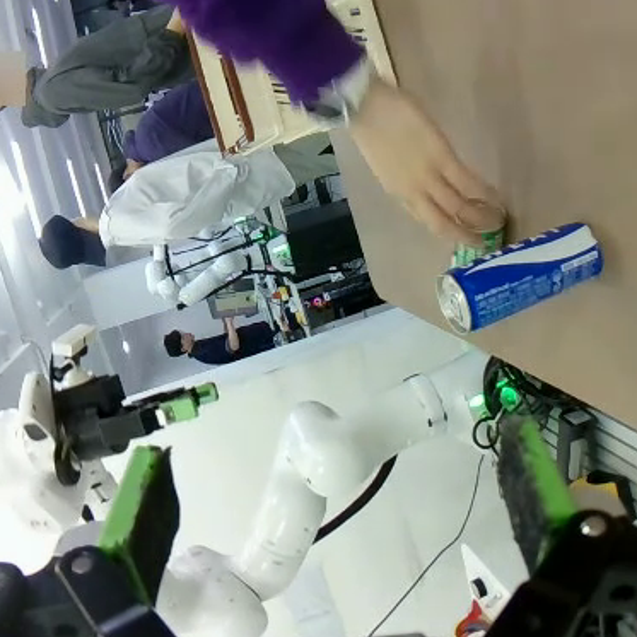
the blue can longest visible dimension	14 cm
required jaw opening for the blue can	5 cm
